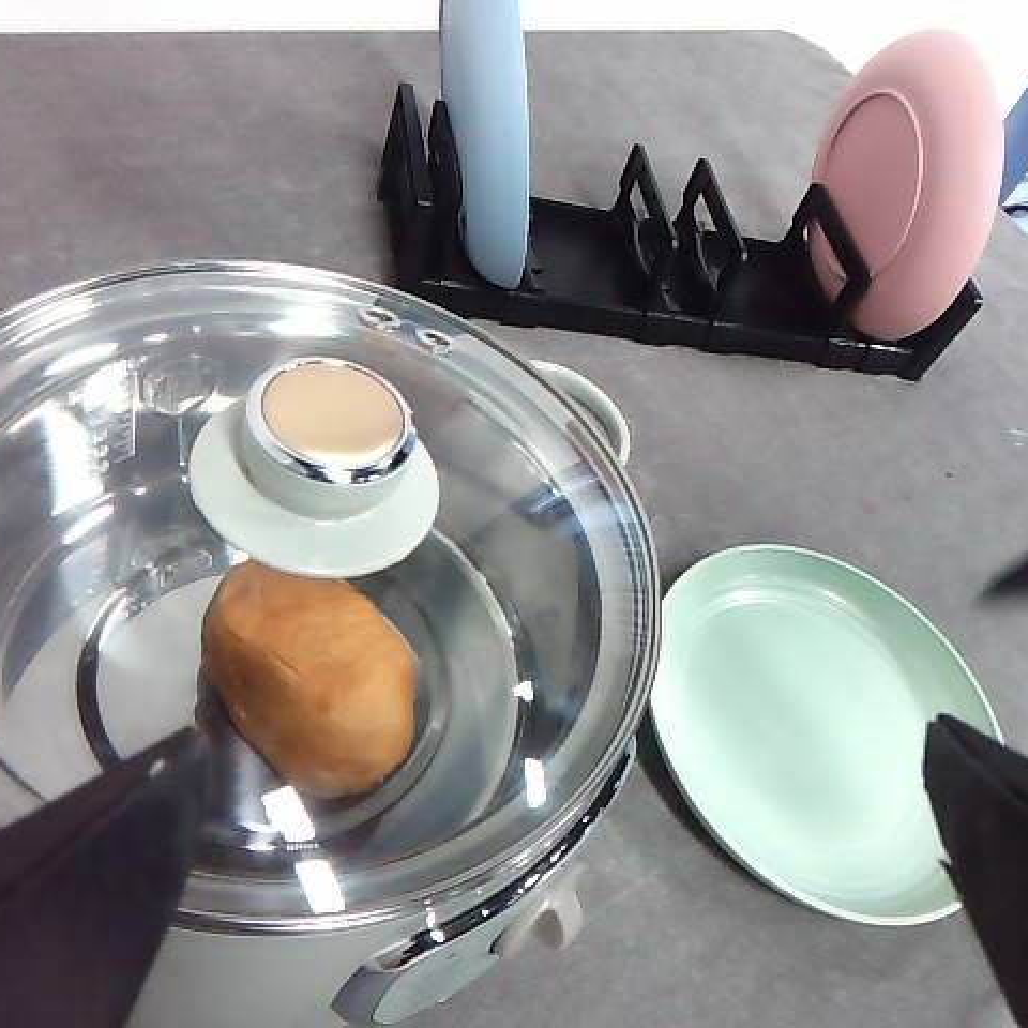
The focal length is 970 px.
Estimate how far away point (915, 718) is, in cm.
53.9
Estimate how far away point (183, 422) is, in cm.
37.6
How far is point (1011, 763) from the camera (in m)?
0.10
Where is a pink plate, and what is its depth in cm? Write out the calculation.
Pixel: (909, 159)
Edge pixels: (881, 51), (949, 303)
Size in pixels = √((949 − 881)² + (303 − 51)²) = 261 px
Actual size ≈ 17.5 cm
Distance = focal length × actual size / size in pixels = 970 × 17.5 / 261 = 65.0 cm
